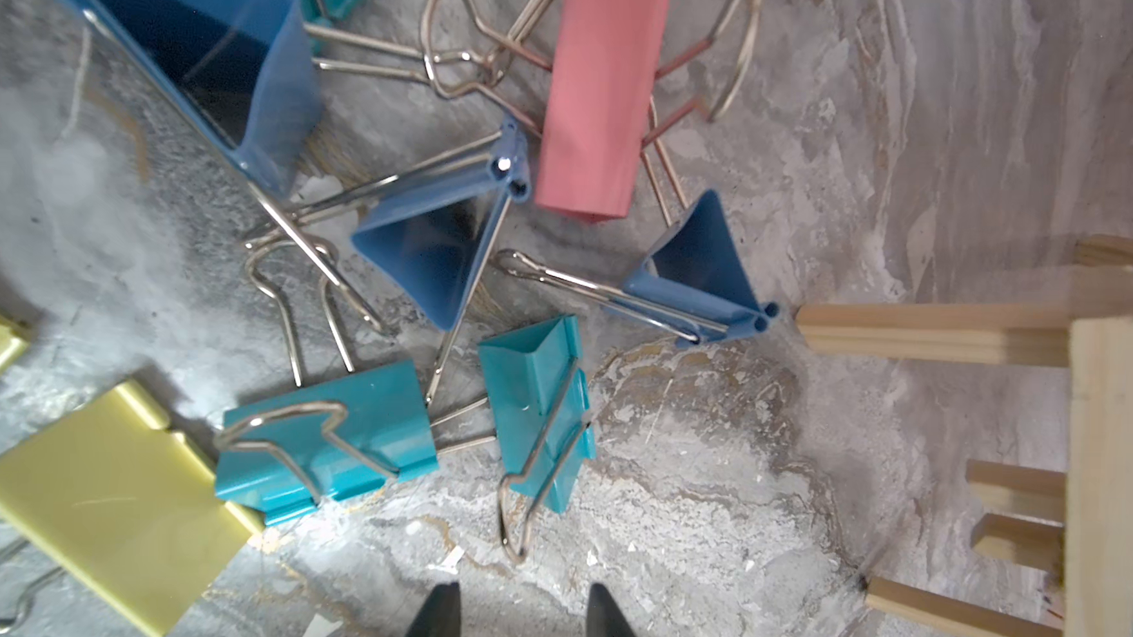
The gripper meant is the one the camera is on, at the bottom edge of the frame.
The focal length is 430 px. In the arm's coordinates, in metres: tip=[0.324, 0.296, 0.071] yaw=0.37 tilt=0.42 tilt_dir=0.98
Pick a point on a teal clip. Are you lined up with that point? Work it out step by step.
Teal clip: at (538, 413)
Where the gripper would land: (466, 476)
Gap right in the picture: about 0.018 m
Gap up in the picture: about 0.026 m
Picture right, in the arm's axes = (cos(yaw), sin(yaw)) = (cos(0.37), sin(0.37)) = (0.932, 0.362)
Picture up, in the arm's axes = (-sin(yaw), cos(yaw)) = (-0.362, 0.932)
Move = gap right * picture right + gap up * picture up = 0.018 * (0.932, 0.362) + 0.026 * (-0.362, 0.932) = (0.007, 0.031) m
New position = tip + move = (0.324, 0.296) + (0.007, 0.031) = (0.331, 0.327) m
Length of the move = sqrt(0.007^2 + 0.031^2) = 0.032 m
Lined up (within 0.02 m)? 0.032 >= 0.02, so no
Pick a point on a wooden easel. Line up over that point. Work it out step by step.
Wooden easel: at (1000, 339)
Where the gripper would land: (466, 476)
Gap right in the picture: about 0.166 m
Gap up in the picture: about 0.045 m
Picture right, in the arm's axes = (cos(yaw), sin(yaw)) = (cos(0.37), sin(0.37)) = (0.932, 0.362)
Picture up, in the arm's axes = (-sin(yaw), cos(yaw)) = (-0.362, 0.932)
Move = gap right * picture right + gap up * picture up = 0.166 * (0.932, 0.362) + 0.045 * (-0.362, 0.932) = (0.138, 0.102) m
New position = tip + move = (0.324, 0.296) + (0.138, 0.102) = (0.462, 0.398) m
Length of the move = sqrt(0.138^2 + 0.102^2) = 0.172 m
Already lined up (within 0.02 m)? 0.172 >= 0.02, so no
